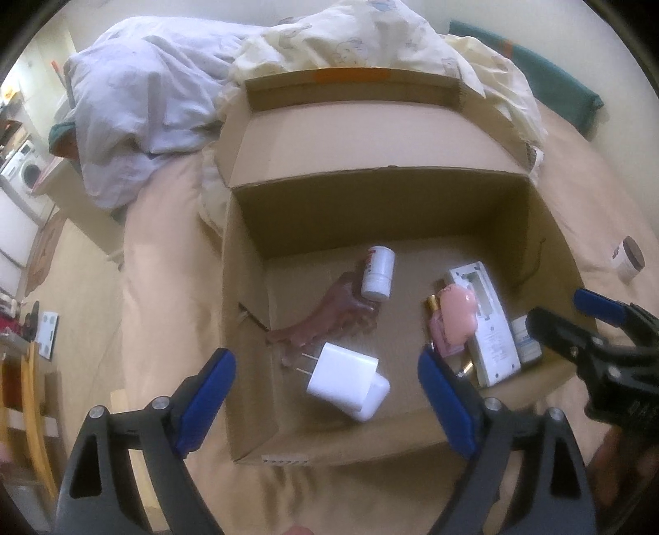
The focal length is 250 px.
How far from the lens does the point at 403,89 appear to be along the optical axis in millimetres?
252

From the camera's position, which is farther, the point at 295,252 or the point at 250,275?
the point at 295,252

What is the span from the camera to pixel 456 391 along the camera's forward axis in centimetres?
7.5

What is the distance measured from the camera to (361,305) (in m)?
0.229

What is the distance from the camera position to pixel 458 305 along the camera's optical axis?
7.62 inches

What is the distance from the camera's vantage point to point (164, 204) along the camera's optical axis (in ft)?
1.039

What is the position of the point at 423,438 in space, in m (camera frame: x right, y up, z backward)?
(0.051, -0.085, -0.110)

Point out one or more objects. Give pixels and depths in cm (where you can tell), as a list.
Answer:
- box (548, 231)
- charger (350, 381): 16.5 cm

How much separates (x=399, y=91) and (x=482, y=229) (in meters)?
0.207

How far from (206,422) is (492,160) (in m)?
0.284

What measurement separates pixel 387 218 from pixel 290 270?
0.108 m

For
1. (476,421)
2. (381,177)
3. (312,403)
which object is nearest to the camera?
(476,421)

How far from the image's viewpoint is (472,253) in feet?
0.839

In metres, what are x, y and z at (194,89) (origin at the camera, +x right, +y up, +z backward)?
(-0.260, 0.373, -0.339)

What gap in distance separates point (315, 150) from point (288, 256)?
11.3 cm

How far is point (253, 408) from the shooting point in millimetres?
147

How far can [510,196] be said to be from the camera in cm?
20.1

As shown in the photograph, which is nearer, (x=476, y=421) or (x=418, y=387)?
(x=476, y=421)
